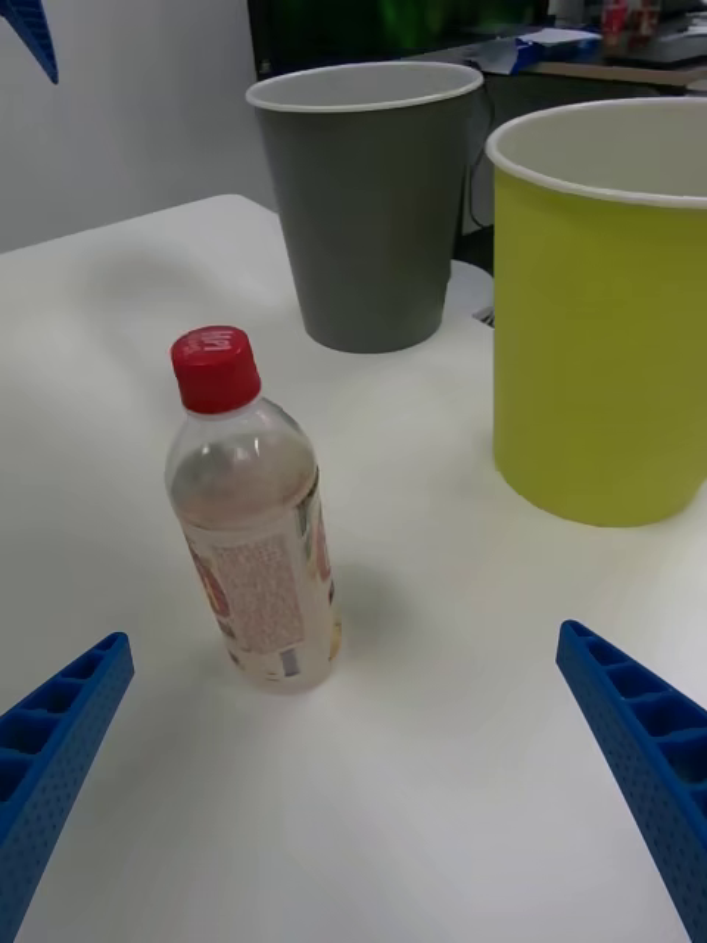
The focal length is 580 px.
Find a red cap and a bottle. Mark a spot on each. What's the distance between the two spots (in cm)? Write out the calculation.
Red cap: at (209, 372), depth ≈ 20.9 cm
Bottle: at (243, 489), depth ≈ 23.3 cm
Gap across the image ≈ 4.4 cm
Depth gap = 23.3 − 20.9 = 2.4 cm
Total distance = √(gap across the image² + depth gap²) = √(4.4² + 2.4²) = 5.0 cm
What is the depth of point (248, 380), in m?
0.220
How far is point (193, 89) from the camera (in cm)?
168.3
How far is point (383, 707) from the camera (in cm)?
32.7
